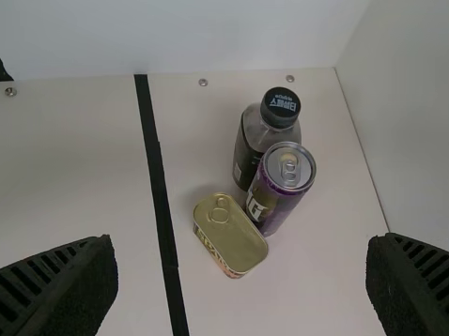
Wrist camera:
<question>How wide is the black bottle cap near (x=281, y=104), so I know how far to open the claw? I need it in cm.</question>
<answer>3.8 centimetres</answer>
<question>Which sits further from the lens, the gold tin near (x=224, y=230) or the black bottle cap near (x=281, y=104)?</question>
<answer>the gold tin</answer>
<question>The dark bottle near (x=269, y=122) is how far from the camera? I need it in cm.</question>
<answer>37.7 centimetres</answer>
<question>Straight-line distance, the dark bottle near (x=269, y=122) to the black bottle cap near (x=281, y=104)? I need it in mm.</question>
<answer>21 millimetres</answer>
